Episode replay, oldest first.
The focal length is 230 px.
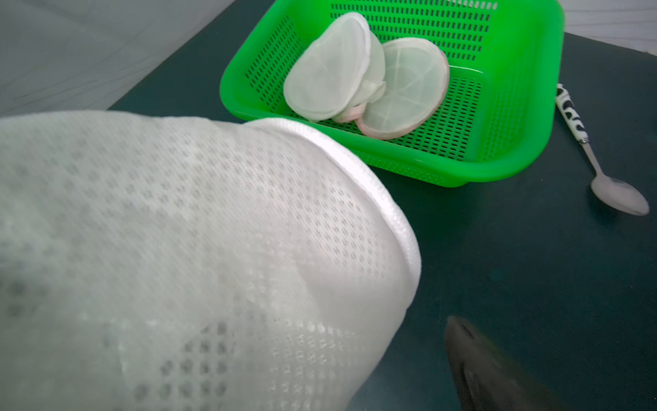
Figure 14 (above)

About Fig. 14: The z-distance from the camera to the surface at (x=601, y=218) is ten inches.
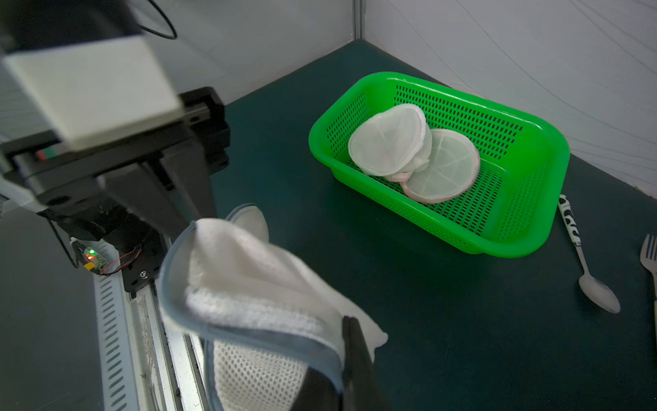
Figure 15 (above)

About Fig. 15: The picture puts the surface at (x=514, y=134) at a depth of sixteen inches.
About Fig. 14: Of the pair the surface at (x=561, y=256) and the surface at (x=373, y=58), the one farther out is the surface at (x=373, y=58).
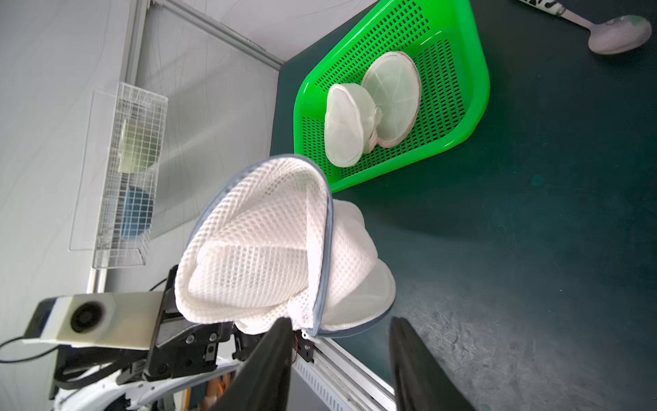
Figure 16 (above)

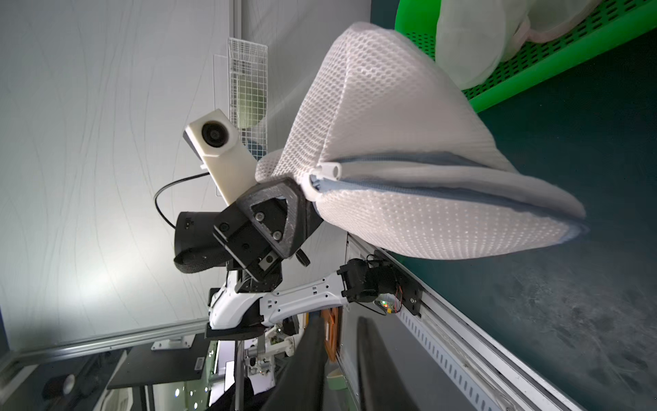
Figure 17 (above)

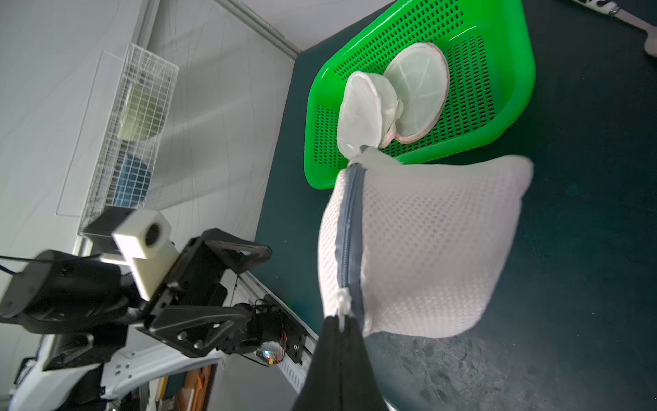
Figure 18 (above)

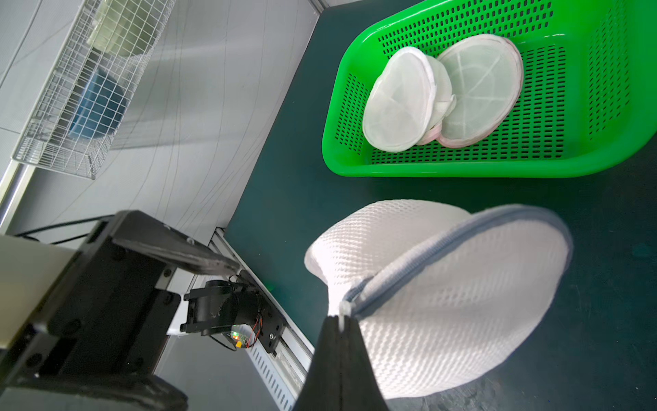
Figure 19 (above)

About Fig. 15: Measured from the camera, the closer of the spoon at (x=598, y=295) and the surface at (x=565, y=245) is the spoon at (x=598, y=295).
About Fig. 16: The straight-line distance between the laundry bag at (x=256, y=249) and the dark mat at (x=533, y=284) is thirteen inches.
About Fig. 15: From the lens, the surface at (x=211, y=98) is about six inches away.
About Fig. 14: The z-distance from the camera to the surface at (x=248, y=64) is thirteen inches.
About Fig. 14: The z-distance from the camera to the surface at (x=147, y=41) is twenty inches.
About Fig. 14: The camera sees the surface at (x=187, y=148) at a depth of three inches.
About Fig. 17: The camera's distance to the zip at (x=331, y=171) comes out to five inches.
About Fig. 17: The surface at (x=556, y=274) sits eleven inches from the camera.
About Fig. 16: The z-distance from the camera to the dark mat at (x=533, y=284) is eleven inches.
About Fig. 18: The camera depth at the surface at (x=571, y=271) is ten inches.
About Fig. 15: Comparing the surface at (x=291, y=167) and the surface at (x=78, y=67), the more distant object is the surface at (x=291, y=167).
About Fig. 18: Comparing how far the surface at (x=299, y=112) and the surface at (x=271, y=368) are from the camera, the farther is the surface at (x=299, y=112).
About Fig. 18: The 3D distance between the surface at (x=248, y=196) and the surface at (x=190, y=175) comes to seven inches.
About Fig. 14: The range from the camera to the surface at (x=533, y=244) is ten inches.
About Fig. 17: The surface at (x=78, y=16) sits twenty-one inches from the camera.
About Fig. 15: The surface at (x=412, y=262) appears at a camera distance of fifteen inches.
